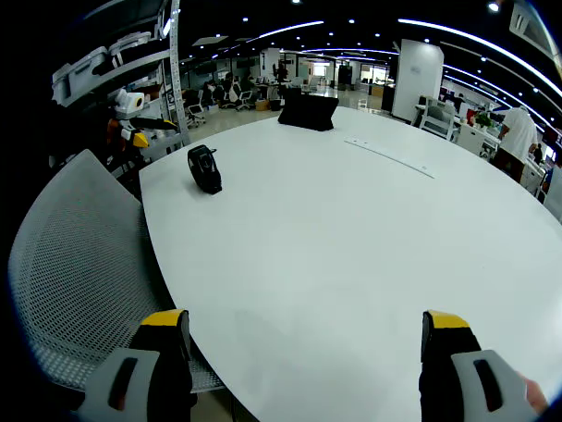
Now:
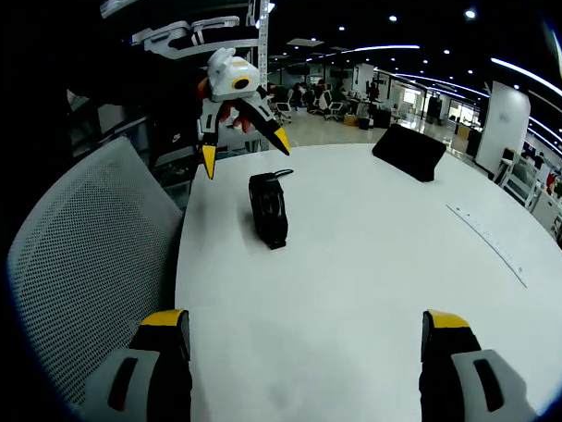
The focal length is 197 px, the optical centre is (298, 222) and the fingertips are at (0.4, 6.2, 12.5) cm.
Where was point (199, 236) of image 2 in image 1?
[156, 201]
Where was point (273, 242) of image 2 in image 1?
[213, 190]
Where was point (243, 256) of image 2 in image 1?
[191, 207]
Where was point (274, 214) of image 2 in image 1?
[209, 168]
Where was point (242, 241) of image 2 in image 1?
[190, 197]
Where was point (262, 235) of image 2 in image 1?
[203, 187]
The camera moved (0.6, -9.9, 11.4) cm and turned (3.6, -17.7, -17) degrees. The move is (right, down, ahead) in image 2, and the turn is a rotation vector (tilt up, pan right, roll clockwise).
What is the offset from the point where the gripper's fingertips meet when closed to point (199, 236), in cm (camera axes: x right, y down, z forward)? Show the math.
Match in image 1: (156, 201)
Lens distortion: too large to triangulate
Estimated depth ≈ 30.4 cm
Right of the camera ≈ -17.0 cm
Down from the camera ≈ 2.4 cm
From the fingertips = (right, down, depth) − fingertips = (-17.0, 2.4, 30.4) − (0.4, 6.2, 12.5) = (-17.4, -3.8, 17.9) cm
Would closing now pinch that exact spot? no
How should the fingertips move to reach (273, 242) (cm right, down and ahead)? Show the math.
Match in image 1: (213, 190)
Lens distortion: too large to triangulate
Estimated depth ≈ 28.1 cm
Right of the camera = (x − centre x) × depth ÷ focal length = (273 − 298) × 28.1 ÷ 197 = -3.6 cm
Down from the camera = (y − centre y) × depth ÷ focal length = (242 − 222) × 28.1 ÷ 197 = 2.9 cm
From the fingertips = (right, down, depth) − fingertips = (-3.6, 2.9, 28.1) − (0.4, 6.2, 12.5) = (-4.0, -3.3, 15.6) cm
Would closing now pinch that exact spot? no
